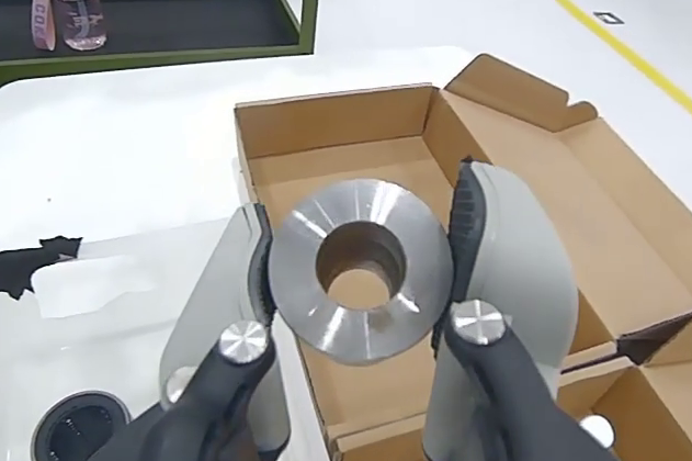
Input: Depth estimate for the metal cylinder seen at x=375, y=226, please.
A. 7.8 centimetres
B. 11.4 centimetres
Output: B
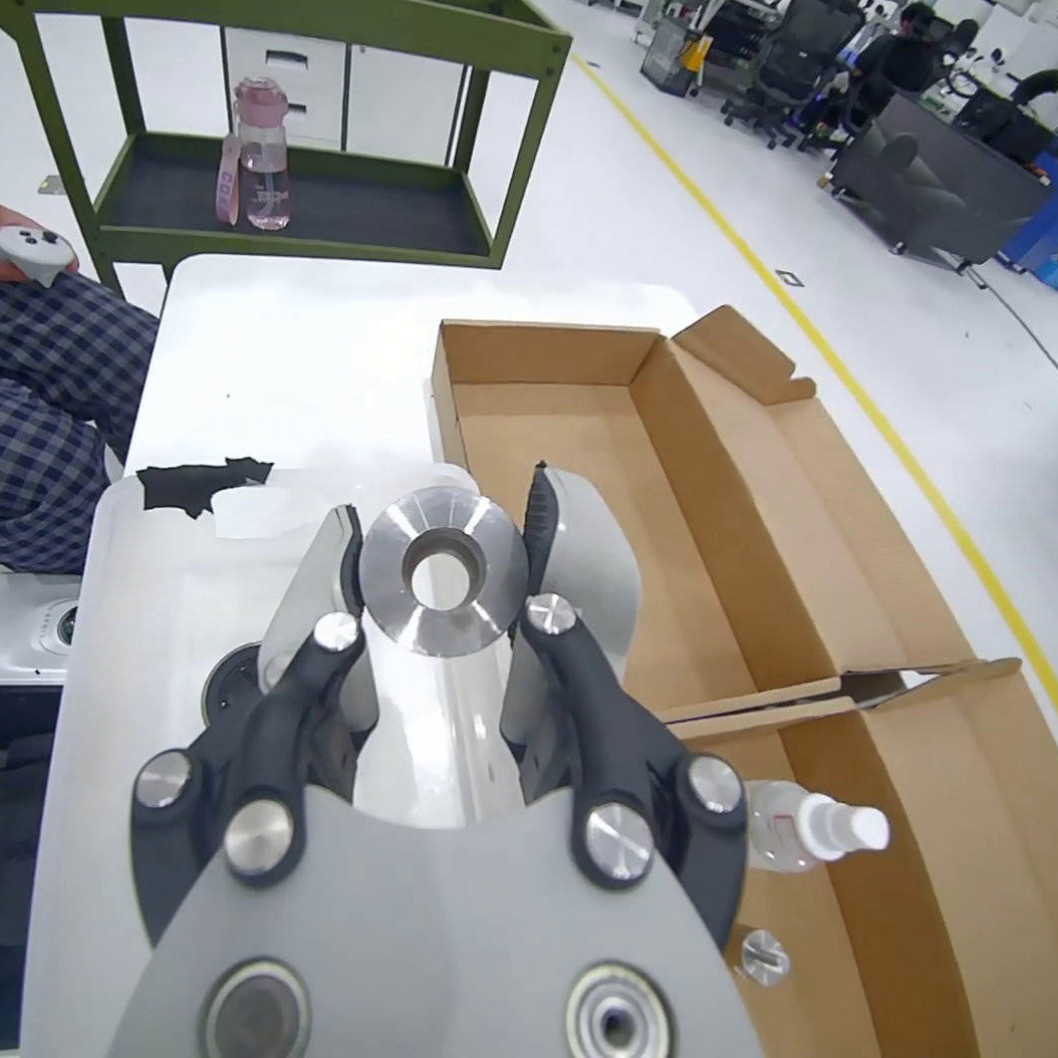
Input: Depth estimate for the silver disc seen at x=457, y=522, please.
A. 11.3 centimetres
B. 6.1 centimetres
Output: A
